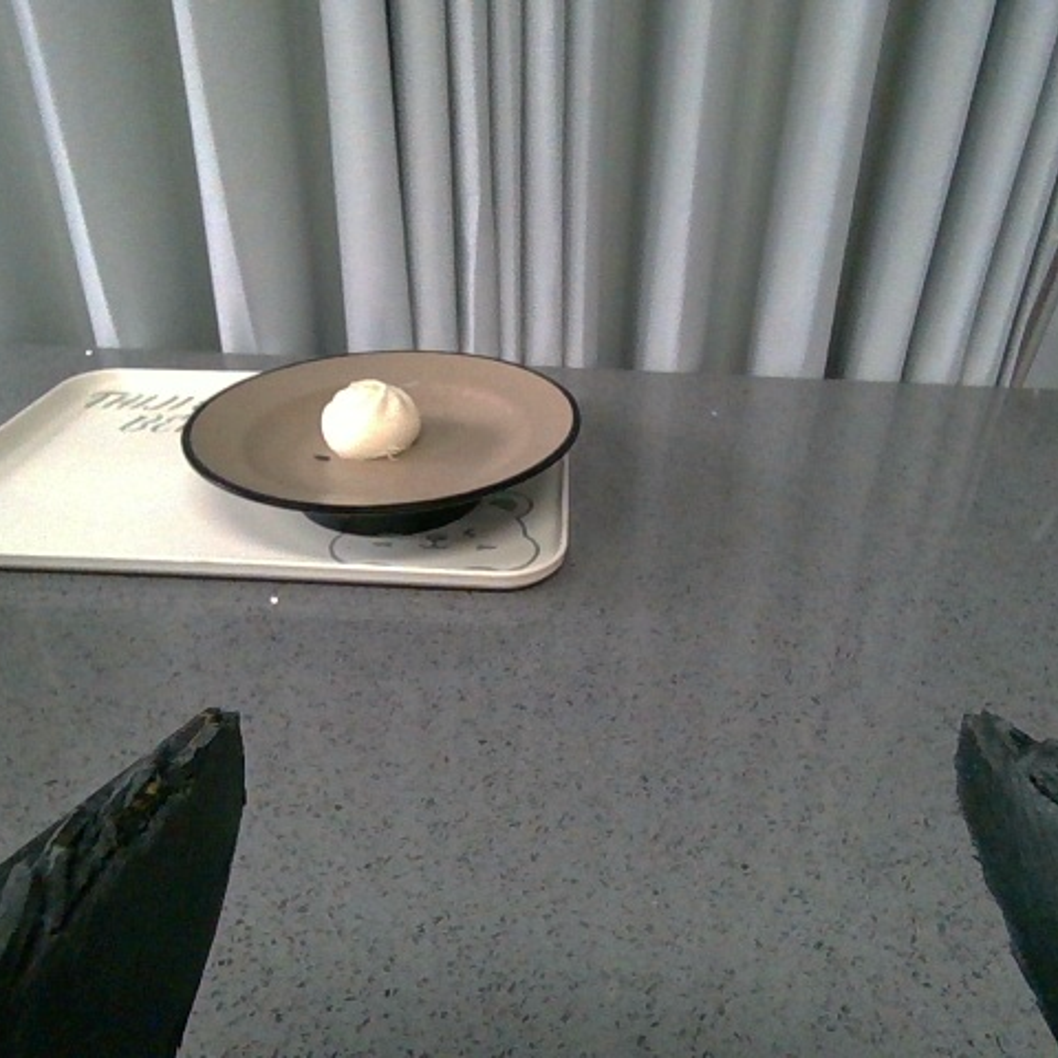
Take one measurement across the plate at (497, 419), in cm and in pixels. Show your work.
Physical span: about 21.2 cm
Opposite edges: (184, 441), (571, 441)
Apparent span = 571 - 184 = 387 px
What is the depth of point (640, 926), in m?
0.276
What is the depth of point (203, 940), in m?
0.093
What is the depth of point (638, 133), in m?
0.633
